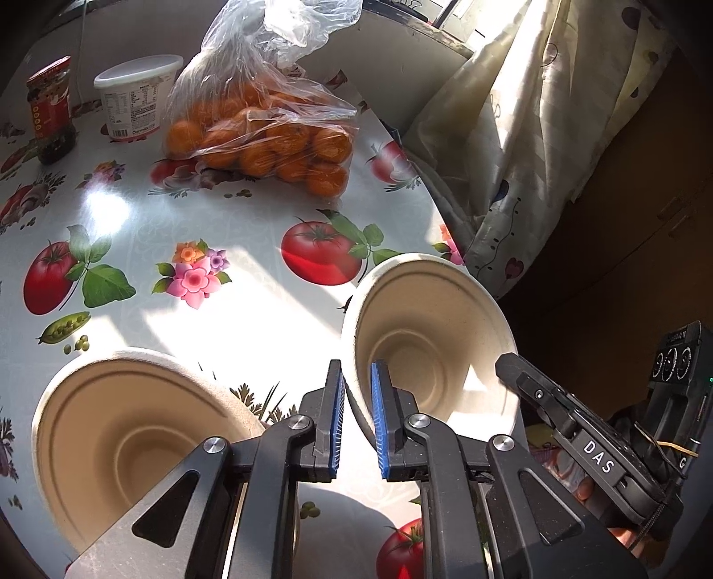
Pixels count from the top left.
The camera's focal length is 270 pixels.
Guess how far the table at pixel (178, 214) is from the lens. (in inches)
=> 7.3 inches.
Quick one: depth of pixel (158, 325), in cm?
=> 14.4 centimetres.
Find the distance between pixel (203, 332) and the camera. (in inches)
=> 6.1 inches.
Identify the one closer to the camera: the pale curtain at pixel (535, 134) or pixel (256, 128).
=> Pixel (256, 128).
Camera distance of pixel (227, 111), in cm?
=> 19.2 centimetres.
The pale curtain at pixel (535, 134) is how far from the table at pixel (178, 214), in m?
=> 0.477 metres.
